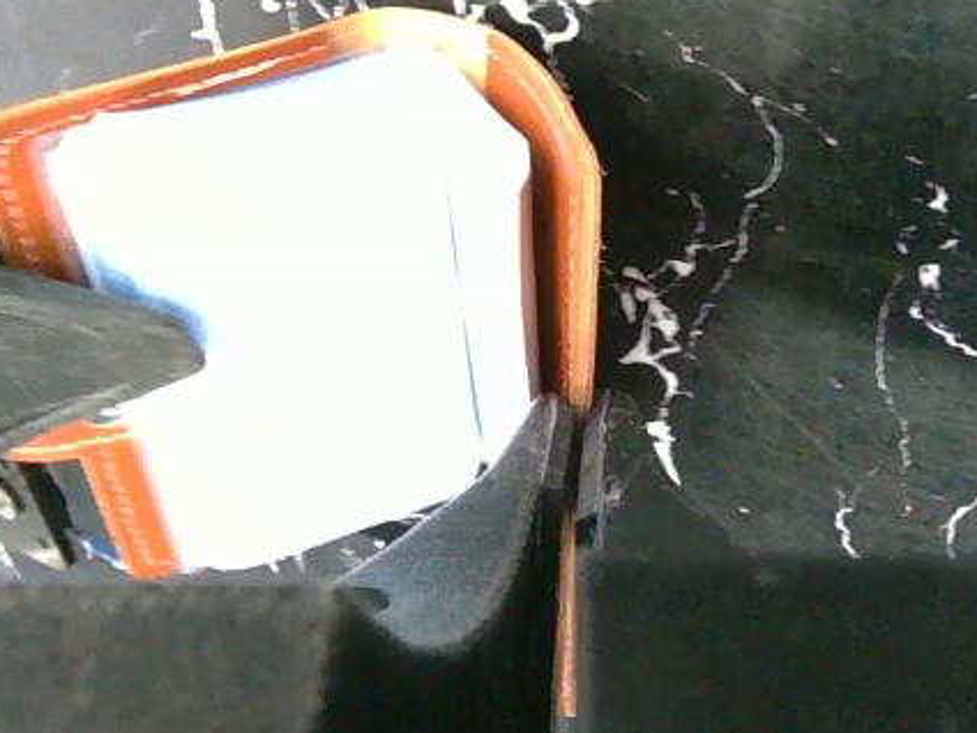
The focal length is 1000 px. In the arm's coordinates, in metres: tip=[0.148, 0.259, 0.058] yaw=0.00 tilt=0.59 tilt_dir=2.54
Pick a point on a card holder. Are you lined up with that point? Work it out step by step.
Card holder: pixel (10, 137)
Where the gripper would land: (704, 283)
Gap right in the image ≈ -0.082 m
Gap up in the image ≈ 0.037 m
Image right, in the arm's axes = (cos(yaw), sin(yaw)) = (cos(0.00), sin(0.00)) = (1.000, 0.000)
Image up, in the arm's axes = (-sin(yaw), cos(yaw)) = (0.000, 1.000)
Move = gap right * image right + gap up * image up = -0.082 * (1.000, 0.000) + 0.037 * (0.000, 1.000) = (-0.082, 0.037) m
Goal = tip + move = (0.148, 0.259) + (-0.082, 0.037) = (0.066, 0.296) m
Distance to move = sqrt((-0.082)^2 + 0.037^2) = 0.090 m
Lined up (within 0.02 m)? 0.090 >= 0.02, so no
